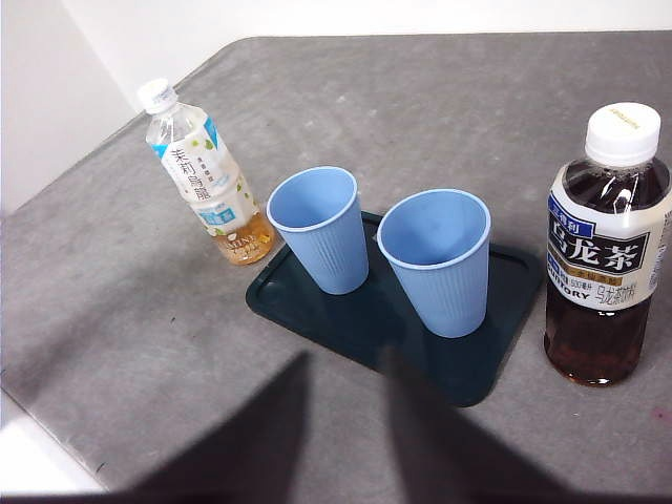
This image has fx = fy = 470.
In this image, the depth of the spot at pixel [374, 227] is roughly 530 mm.
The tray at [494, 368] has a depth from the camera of 377 mm.
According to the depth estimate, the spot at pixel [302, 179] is 454 mm from the camera.
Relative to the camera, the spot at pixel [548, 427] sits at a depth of 339 mm.
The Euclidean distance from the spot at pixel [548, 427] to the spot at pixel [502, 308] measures 106 mm.
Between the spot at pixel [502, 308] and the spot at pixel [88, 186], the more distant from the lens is the spot at pixel [88, 186].
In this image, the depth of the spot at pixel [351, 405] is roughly 396 mm.
